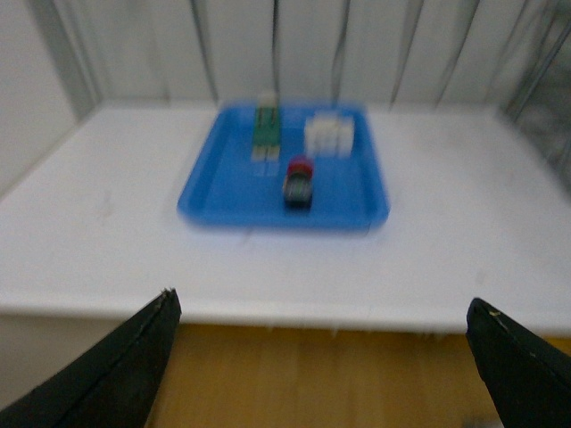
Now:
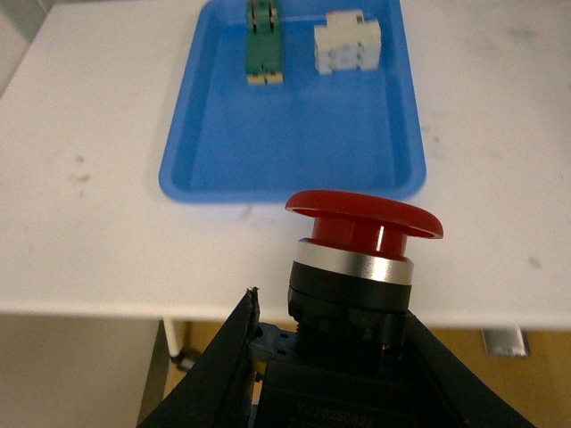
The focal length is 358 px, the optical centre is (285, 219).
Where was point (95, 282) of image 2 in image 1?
[104, 283]
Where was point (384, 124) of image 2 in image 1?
[356, 187]
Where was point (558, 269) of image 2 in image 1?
[502, 282]
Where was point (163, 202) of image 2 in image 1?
[174, 231]
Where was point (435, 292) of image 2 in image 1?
[405, 295]
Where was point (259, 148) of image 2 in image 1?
[258, 198]
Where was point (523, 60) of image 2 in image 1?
[457, 157]
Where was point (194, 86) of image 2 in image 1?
[209, 155]
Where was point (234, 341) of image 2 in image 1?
on the gripper
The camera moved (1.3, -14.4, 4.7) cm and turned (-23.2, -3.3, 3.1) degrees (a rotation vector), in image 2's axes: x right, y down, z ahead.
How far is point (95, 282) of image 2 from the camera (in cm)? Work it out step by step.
In image 1: (104, 283)
Lens distortion: small
Corrected for the turn = (104, 283) rotated by (23.2, 3.3, -3.1) degrees = (128, 145)
Shift in y = 145 − 282 = -137 px
Pixels from centre = 145 − 219 = -74 px
Depth = (focal length × move down − pixels from centre × move ahead) ÷ shift = (358 × (-14.4) − (-74) × 4.7) ÷ (-137) = (-5155.2 − (-347.8)) ÷ (-137) = -4807.4 ÷ (-137) = 35.1 cm
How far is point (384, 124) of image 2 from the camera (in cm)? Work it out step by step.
In image 1: (356, 187)
Lens distortion: small
Corrected for the turn = (356, 187) rotated by (23.2, 3.3, -3.1) degrees = (383, 19)
Shift in y = 19 − 124 = -105 px
Pixels from centre = 19 − 219 = -200 px
Depth = (focal length × move down − pixels from centre × move ahead) ÷ shift = (358 × (-14.4) − (-200) × 4.7) ÷ (-105) = (-5155.2 − (-940)) ÷ (-105) = -4215.2 ÷ (-105) = 40.1 cm
